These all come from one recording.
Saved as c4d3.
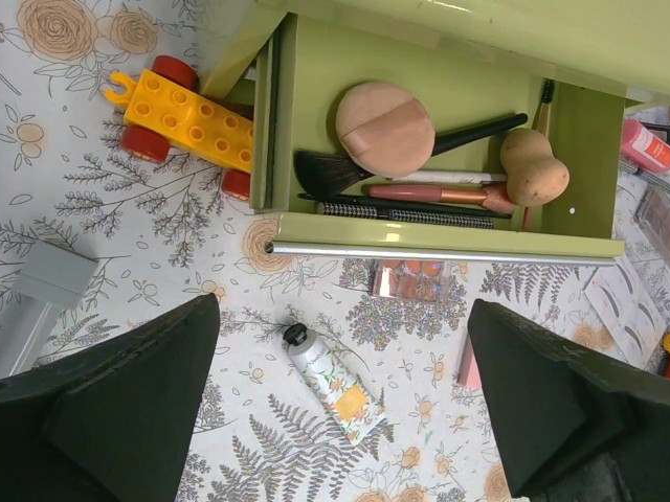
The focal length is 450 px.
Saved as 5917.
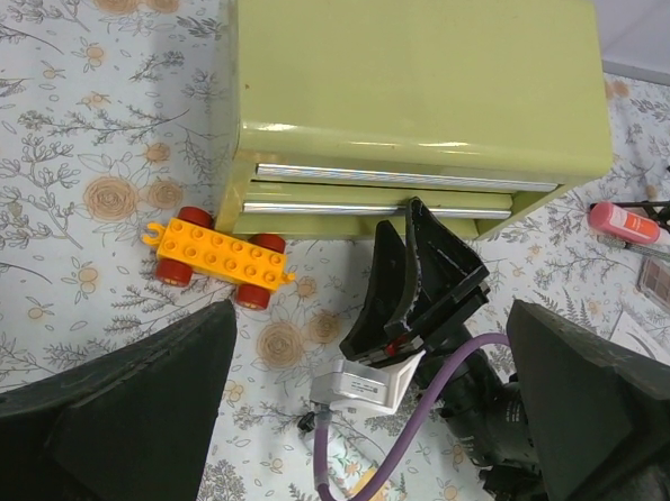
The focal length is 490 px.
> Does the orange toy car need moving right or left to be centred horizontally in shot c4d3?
right
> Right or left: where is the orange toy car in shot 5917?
left
